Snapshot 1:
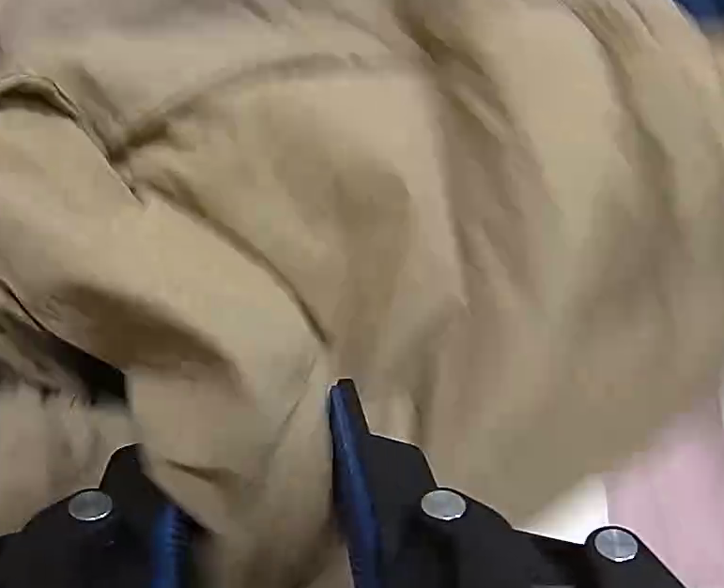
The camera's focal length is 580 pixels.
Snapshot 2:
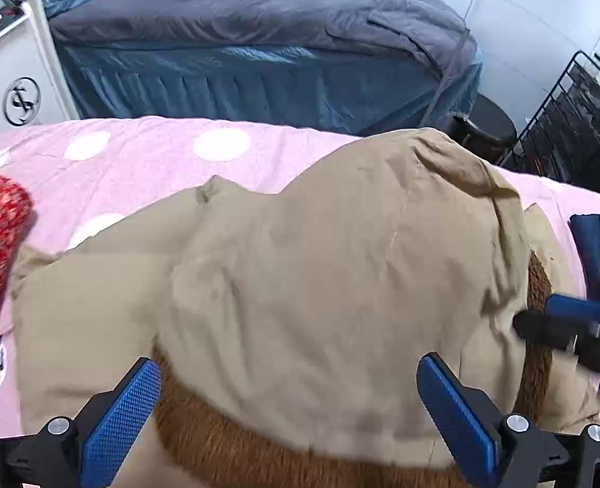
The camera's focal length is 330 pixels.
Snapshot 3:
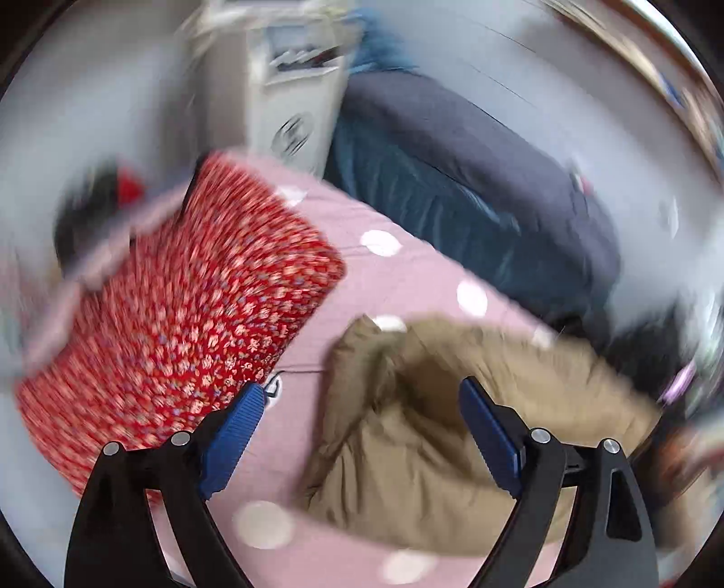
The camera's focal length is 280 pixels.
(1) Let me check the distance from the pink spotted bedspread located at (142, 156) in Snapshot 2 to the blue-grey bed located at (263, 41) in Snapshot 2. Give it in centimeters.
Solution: They're about 58.4 centimeters apart.
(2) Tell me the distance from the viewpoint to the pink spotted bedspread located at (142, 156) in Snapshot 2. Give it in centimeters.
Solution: Maybe 36.8 centimeters.
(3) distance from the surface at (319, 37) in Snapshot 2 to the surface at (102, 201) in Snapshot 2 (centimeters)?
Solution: Approximately 66.2 centimeters.
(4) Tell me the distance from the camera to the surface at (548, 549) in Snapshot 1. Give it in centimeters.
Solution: The surface at (548, 549) in Snapshot 1 sits about 7.9 centimeters away.
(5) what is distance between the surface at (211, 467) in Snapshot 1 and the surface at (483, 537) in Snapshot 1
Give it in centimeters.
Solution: Around 4.3 centimeters, point to point.
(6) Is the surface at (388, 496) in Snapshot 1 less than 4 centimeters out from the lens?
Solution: No
